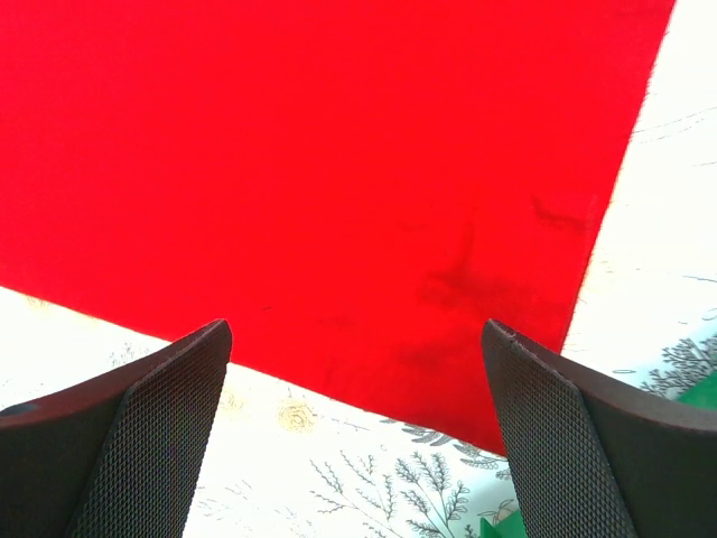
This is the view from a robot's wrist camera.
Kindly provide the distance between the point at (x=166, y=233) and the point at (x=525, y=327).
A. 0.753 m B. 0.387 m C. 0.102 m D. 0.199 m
D
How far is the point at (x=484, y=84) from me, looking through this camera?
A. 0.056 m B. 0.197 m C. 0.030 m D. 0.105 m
B
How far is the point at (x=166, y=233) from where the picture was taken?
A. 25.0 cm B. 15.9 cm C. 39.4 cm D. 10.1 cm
A
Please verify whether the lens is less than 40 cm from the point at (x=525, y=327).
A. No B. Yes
B
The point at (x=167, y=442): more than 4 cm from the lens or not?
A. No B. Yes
B
